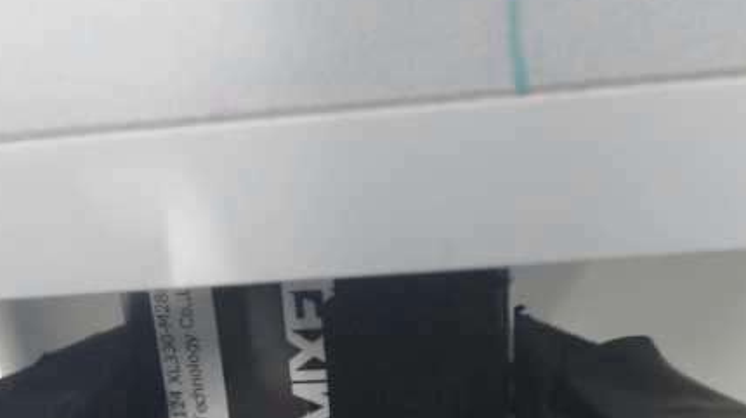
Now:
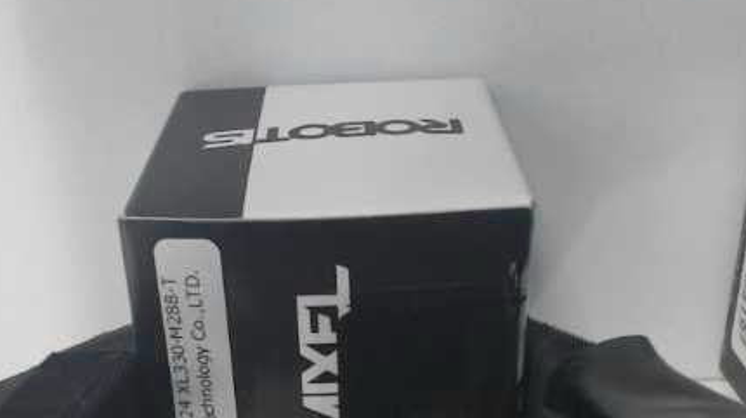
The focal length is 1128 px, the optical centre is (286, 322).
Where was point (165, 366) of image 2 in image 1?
moved
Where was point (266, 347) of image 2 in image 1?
moved
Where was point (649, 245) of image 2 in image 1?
out of view
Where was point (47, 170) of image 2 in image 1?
out of view
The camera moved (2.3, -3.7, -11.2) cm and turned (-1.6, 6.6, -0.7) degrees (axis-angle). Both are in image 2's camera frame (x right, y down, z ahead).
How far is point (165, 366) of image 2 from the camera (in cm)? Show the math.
Match in image 1: it moved, so can't triangulate
Depth ≈ 14.5 cm
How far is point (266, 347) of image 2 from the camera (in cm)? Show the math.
Match in image 1: it moved, so can't triangulate
Depth ≈ 14.4 cm
